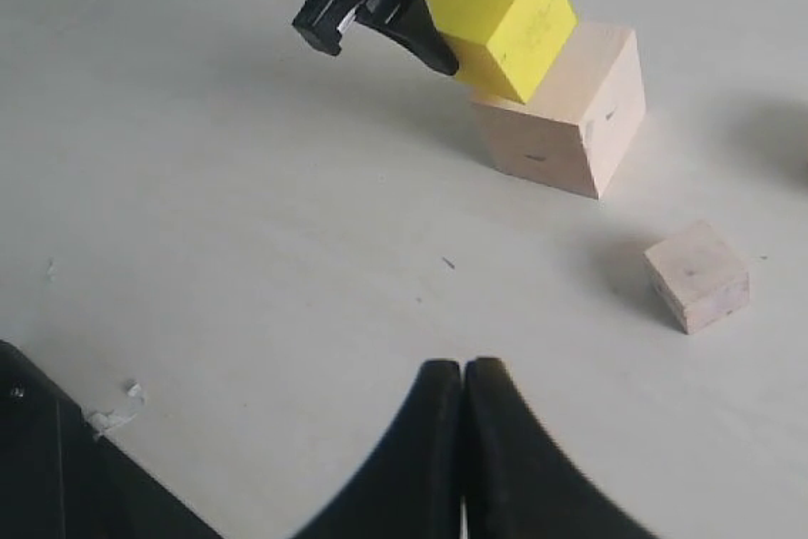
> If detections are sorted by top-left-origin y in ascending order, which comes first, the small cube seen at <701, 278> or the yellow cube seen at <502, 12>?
the yellow cube
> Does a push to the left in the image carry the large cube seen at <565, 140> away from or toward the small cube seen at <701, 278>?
away from
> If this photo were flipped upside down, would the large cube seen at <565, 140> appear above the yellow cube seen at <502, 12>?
yes
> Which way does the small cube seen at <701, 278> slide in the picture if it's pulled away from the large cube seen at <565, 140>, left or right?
right
